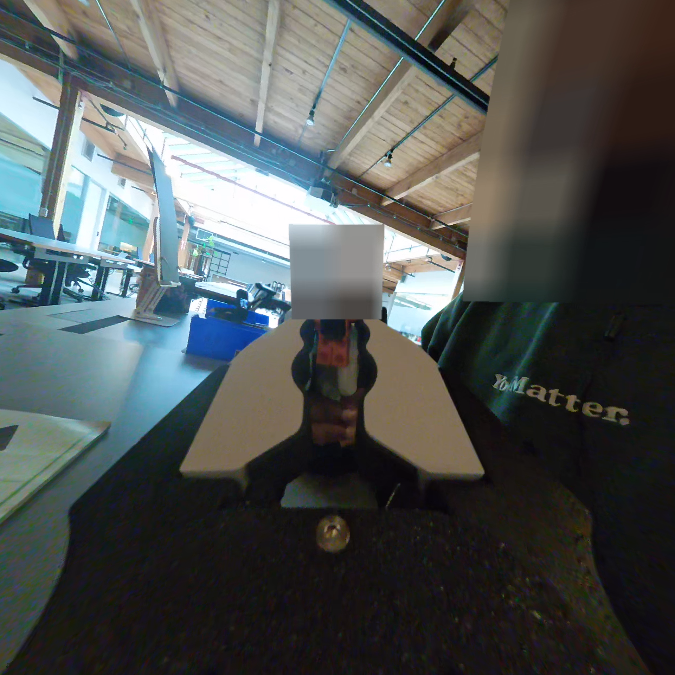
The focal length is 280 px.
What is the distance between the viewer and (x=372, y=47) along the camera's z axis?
2.661 metres

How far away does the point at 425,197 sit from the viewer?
16.260ft

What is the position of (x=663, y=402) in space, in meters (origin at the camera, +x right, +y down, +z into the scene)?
(0.207, 0.041, 0.180)

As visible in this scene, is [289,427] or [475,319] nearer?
[289,427]

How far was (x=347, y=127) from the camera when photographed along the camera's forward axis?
3.791 meters

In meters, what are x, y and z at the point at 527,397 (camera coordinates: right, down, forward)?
(0.167, 0.053, 0.249)

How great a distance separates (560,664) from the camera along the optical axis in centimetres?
3.7

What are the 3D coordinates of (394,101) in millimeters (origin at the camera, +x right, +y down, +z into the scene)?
(643, -2670, 3207)

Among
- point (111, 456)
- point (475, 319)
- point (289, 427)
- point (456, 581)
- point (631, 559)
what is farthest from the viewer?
point (475, 319)

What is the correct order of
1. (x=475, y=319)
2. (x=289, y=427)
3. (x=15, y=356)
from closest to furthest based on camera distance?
(x=289, y=427) < (x=475, y=319) < (x=15, y=356)

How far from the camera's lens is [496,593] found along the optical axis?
0.043 m

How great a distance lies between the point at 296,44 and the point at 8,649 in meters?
4.112

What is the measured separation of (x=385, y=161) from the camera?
13.484ft

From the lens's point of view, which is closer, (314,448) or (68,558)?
(68,558)

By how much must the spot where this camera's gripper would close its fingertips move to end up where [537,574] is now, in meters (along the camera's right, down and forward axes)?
(0.034, 0.048, -0.097)

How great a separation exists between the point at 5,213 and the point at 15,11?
93.06 inches

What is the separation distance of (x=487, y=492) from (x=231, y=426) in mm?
61

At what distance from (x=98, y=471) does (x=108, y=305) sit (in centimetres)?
118.2

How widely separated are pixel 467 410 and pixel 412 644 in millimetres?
53

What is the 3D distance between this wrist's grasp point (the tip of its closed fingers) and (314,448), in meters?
0.225

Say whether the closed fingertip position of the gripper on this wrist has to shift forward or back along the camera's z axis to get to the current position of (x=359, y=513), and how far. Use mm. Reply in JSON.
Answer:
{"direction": "back", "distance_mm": 92}

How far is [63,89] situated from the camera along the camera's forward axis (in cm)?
381.2

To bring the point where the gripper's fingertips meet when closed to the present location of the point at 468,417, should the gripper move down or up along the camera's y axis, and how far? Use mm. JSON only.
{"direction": "down", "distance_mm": 31}

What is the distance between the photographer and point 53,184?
4.011 m

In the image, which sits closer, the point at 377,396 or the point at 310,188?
the point at 377,396

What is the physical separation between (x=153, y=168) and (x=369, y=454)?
1.228m

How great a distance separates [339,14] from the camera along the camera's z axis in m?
2.463
